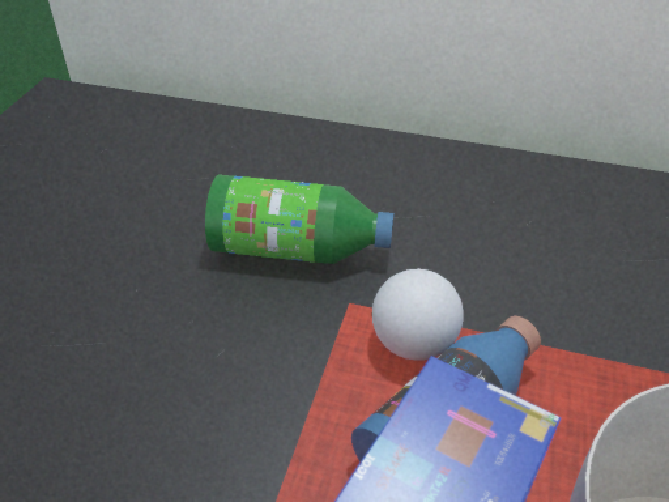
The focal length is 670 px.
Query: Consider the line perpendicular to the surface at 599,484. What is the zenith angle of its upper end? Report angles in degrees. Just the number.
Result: 82
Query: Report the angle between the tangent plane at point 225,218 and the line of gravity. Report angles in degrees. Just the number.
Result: 34
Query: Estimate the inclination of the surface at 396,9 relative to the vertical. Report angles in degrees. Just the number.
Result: 0
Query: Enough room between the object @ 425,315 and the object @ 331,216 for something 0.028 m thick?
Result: Yes.
